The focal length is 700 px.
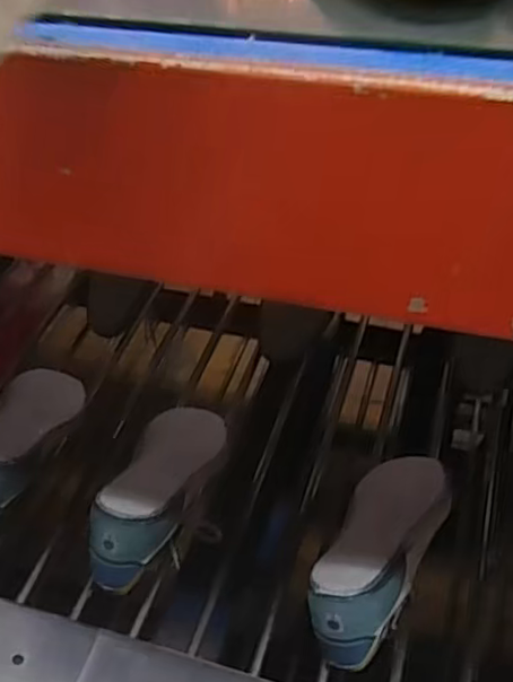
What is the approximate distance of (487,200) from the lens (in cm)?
34.8

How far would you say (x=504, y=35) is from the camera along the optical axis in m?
0.458

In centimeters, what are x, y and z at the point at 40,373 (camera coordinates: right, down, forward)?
(-27.9, 4.3, 88.7)

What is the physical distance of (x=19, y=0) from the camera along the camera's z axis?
24.4 cm

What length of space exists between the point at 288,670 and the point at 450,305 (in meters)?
0.674

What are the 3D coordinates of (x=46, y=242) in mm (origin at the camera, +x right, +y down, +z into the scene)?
(-126, -55, 430)

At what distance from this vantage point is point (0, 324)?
1.119 m

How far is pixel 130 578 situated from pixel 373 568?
235mm

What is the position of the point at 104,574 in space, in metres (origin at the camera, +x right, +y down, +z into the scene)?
(-0.148, 0.227, 0.640)

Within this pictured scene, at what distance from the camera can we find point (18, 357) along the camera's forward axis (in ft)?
3.577

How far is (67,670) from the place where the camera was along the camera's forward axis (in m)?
0.562

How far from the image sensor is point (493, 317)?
0.369 meters

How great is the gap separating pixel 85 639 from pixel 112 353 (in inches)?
19.91

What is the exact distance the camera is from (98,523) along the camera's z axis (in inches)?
24.79

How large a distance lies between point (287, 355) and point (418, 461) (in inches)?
11.86

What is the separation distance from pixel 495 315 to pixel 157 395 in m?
0.657

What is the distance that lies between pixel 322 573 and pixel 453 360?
1.629 ft

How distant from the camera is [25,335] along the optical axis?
1119 millimetres
